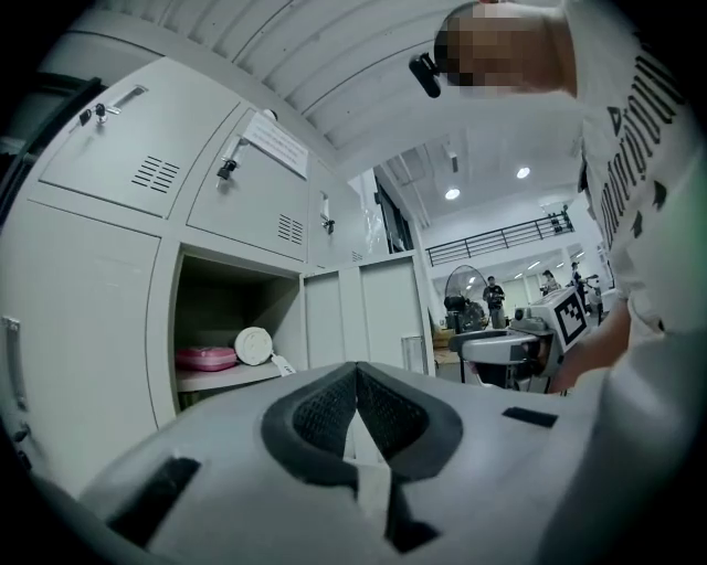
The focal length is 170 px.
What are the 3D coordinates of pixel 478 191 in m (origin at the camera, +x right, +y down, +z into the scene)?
(4.213, -3.035, 4.428)

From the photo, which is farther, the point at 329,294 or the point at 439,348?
the point at 439,348

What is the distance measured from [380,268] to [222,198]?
326 millimetres

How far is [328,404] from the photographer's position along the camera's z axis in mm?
72

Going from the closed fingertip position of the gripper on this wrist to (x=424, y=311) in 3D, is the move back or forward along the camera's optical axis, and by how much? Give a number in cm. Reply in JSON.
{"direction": "forward", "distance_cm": 15.6}

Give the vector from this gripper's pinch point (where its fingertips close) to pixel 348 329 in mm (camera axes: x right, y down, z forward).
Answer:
(-18, 39, 201)

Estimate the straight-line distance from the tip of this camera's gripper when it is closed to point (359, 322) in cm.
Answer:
19.7

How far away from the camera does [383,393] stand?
73mm

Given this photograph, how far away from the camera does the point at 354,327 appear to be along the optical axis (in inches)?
12.11

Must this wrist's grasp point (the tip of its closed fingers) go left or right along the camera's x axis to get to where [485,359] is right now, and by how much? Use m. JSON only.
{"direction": "right", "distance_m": 0.151}

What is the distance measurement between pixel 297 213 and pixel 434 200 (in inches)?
238.40

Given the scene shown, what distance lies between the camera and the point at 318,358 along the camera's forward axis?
1.102ft

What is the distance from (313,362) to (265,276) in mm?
254

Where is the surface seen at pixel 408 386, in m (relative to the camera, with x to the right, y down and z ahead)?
(0.026, 0.050, 0.069)

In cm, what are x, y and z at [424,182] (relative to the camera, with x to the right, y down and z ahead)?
(213.1, -296.8, 434.8)

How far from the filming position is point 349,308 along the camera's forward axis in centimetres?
31.8

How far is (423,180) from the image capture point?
4273 millimetres

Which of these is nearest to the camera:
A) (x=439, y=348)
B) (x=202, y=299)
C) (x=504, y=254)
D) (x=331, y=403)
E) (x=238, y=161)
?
(x=331, y=403)

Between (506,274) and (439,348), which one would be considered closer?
(439,348)

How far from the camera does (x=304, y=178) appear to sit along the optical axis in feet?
1.453

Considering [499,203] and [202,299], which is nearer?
[202,299]

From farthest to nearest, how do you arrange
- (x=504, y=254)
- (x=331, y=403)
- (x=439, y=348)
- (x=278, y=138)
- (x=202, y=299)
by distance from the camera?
(x=504, y=254) → (x=439, y=348) → (x=202, y=299) → (x=278, y=138) → (x=331, y=403)

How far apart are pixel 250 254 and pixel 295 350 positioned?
0.243 metres

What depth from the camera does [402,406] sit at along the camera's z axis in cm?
6.0

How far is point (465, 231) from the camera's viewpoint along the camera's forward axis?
5117 millimetres

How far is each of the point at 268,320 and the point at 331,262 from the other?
252 millimetres

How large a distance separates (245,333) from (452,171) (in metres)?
5.575
